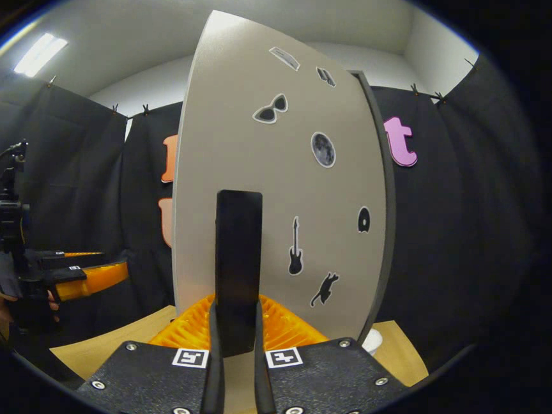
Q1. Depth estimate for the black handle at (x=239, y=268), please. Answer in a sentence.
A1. The range from the camera to the black handle at (x=239, y=268) is 113 millimetres.

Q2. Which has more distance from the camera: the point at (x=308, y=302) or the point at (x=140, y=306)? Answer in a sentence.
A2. Between the point at (x=140, y=306) and the point at (x=308, y=302), the object deeper in the scene is the point at (x=140, y=306).

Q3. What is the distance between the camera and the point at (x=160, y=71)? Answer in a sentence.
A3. The z-distance from the camera to the point at (x=160, y=71) is 1310 millimetres.

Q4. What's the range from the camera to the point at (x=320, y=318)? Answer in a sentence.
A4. From the lens, the point at (x=320, y=318) is about 180 millimetres away.

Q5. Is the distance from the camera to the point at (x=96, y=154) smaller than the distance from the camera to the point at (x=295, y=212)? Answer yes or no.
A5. No.

